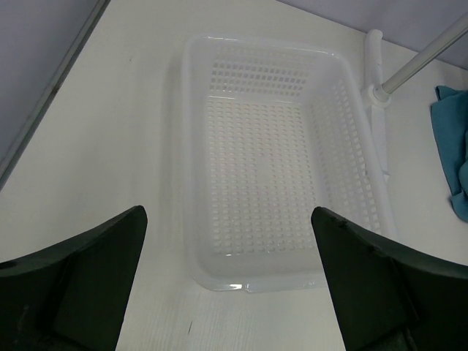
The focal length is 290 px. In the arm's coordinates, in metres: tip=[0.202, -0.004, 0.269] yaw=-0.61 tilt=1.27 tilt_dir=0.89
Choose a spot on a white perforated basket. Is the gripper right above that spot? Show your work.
White perforated basket: at (278, 145)
Where the gripper would land: (198, 255)
Offset right in the picture ~ 0.135 m
Offset up in the picture ~ 0.198 m
Picture right, in the arm's axes = (cos(yaw), sin(yaw)) = (cos(-0.61), sin(-0.61)) = (0.820, -0.573)
Picture up, in the arm's axes = (-sin(yaw), cos(yaw)) = (0.573, 0.820)
Move = offset right * picture right + offset up * picture up = 0.135 * (0.820, -0.573) + 0.198 * (0.573, 0.820) = (0.224, 0.085) m
Target = tip + move = (0.202, -0.004) + (0.224, 0.085) = (0.426, 0.081) m
Distance to move = sqrt(0.224**2 + 0.085**2) = 0.240 m
Lined up (within 0.02 m)? 0.240 >= 0.02, so no
